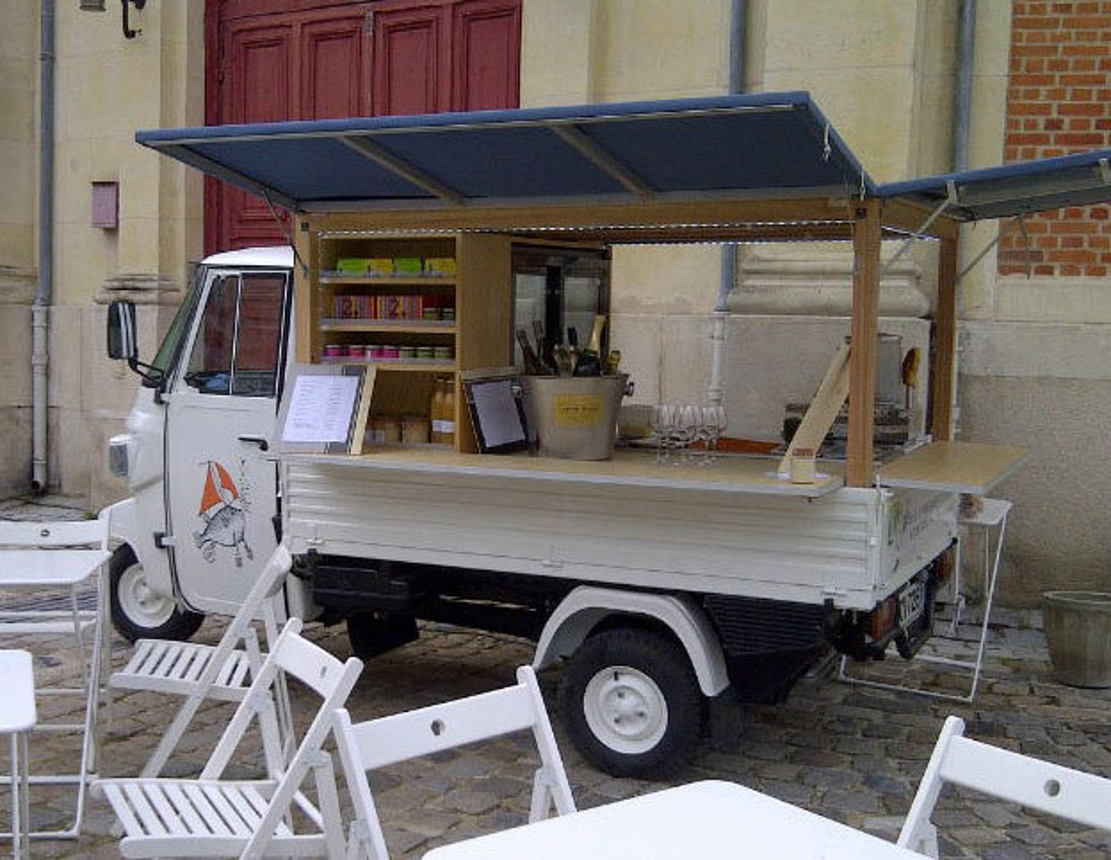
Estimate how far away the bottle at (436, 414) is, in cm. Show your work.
Edges: (438, 379), (434, 442)
Actual size: about 26.3 cm
Size in pixels = sqrt((438 - 434)^2 + (442 - 379)^2) = 63 px
Focal length: about 1410 px
Distance = focal length * actual size / size in pixels = 1410 * 26.3 / 63 = 588.6 cm
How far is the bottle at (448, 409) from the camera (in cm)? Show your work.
Edges: (448, 379), (448, 443)
Actual size: about 26.5 cm
Size in pixels = 443 - 379 = 64 px
Distance = focal length * actual size / size in pixels = 1410 * 26.5 / 64 = 583.8 cm
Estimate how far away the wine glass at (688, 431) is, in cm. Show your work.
Edges: (688, 404), (689, 457)
Actual size: about 21.4 cm
Size in pixels = sqrt((689 - 688)^2 + (457 - 404)^2) = 53 px
Distance = focal length * actual size / size in pixels = 1410 * 21.4 / 53 = 569.3 cm
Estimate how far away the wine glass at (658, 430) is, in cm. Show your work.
Edges: (658, 404), (659, 462)
Actual size: about 23.9 cm
Size in pixels = sqrt((659 - 658)^2 + (462 - 404)^2) = 58 px
Distance = focal length * actual size / size in pixels = 1410 * 23.9 / 58 = 581.0 cm
